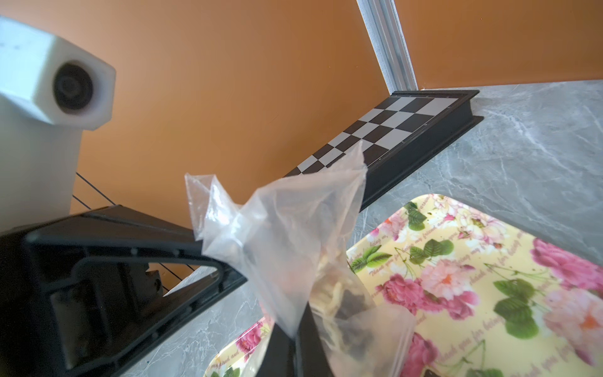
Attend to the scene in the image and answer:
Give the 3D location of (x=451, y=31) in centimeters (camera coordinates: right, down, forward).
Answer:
(25.7, -23.4, 34.6)

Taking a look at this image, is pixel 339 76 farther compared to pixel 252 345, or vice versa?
pixel 339 76

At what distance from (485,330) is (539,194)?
0.400 feet

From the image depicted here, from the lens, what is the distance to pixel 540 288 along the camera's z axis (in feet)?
0.44

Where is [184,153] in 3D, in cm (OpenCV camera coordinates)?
(-21.5, -5.6, 41.3)

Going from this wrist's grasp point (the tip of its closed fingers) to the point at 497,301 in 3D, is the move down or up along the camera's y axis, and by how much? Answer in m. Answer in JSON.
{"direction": "down", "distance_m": 0.023}

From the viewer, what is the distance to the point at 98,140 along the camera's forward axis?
370 mm

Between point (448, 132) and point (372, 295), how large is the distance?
220 mm

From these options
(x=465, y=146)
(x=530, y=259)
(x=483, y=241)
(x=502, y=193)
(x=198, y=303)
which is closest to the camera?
(x=198, y=303)

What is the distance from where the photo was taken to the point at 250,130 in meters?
0.43

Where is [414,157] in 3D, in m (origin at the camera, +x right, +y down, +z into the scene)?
(0.155, -0.032, 0.274)

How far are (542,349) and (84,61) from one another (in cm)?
26.9

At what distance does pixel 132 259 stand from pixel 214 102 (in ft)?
1.22

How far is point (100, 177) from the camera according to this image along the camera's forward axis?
1.269 feet

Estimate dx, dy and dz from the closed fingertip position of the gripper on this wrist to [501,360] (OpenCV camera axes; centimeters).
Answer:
(11.9, 4.5, 2.7)

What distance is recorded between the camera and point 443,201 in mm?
204

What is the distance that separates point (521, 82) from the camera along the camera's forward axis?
0.30m

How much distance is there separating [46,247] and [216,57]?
38.8 cm

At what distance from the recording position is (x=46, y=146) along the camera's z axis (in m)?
0.09

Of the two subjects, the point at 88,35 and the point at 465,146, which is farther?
the point at 88,35

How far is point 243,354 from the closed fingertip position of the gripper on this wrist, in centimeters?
17.4

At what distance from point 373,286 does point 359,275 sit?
18 millimetres

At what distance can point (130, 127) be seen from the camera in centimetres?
37.7

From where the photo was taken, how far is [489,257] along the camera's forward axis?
162 millimetres

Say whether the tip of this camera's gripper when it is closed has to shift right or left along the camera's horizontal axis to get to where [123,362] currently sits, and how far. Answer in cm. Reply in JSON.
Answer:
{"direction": "left", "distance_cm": 7.0}

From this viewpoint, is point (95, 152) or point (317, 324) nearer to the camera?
point (317, 324)

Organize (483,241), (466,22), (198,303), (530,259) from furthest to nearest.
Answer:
(466,22), (483,241), (530,259), (198,303)
